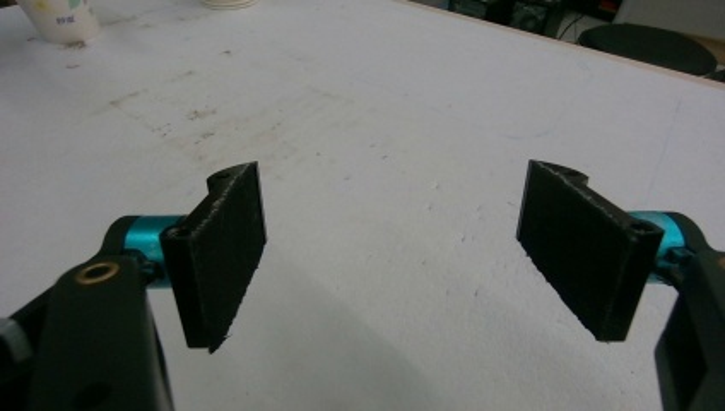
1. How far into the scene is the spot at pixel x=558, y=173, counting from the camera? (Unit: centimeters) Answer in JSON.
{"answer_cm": 9.7}
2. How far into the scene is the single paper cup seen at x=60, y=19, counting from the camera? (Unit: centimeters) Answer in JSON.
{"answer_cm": 36.0}
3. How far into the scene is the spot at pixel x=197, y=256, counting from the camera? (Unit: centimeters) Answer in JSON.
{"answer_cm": 7.5}
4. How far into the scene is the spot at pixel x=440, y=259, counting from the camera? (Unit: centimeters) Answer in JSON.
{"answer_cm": 19.0}
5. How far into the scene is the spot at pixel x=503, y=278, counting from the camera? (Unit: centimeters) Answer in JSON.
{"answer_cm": 18.2}
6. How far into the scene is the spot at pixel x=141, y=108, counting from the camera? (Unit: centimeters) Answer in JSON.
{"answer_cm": 28.8}
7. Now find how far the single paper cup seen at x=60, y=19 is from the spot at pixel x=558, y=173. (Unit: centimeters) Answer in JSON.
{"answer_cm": 46.7}
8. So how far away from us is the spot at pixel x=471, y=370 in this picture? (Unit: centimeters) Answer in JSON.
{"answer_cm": 15.1}
